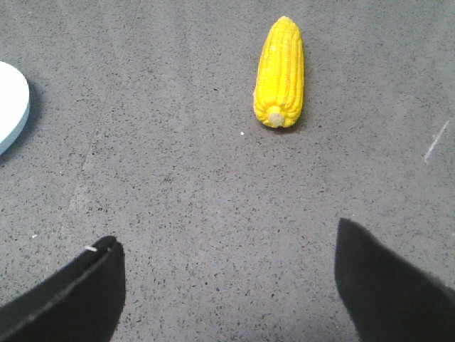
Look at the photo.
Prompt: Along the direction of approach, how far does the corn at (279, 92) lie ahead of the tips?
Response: 24.5 cm.

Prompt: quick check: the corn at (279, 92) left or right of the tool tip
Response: Right.

